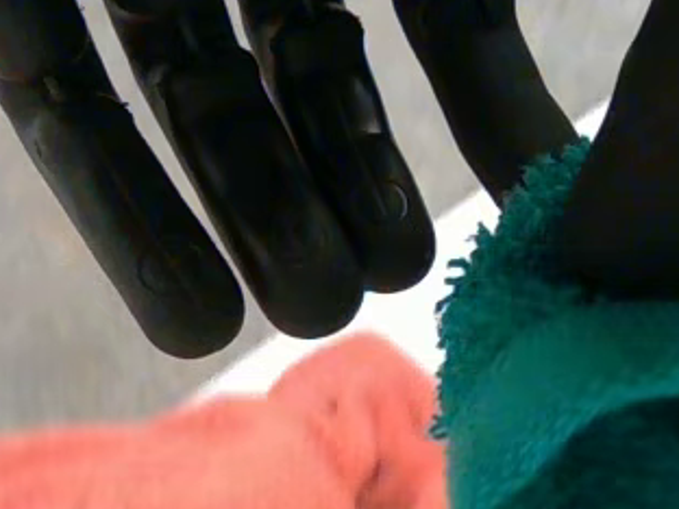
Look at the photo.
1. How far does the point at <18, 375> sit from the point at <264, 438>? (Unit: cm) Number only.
31.8
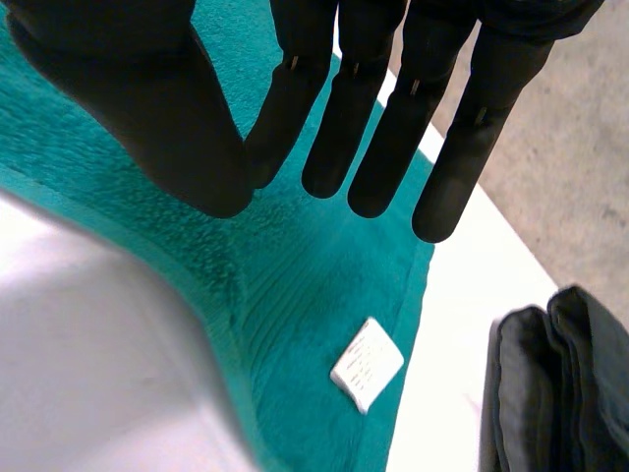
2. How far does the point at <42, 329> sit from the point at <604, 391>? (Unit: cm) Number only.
24.9
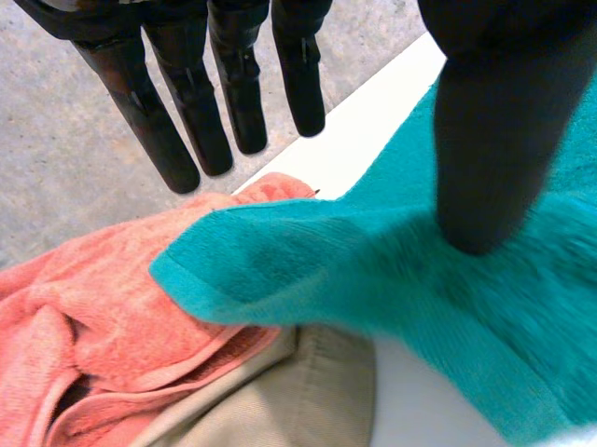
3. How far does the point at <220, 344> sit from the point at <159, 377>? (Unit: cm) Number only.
3.4
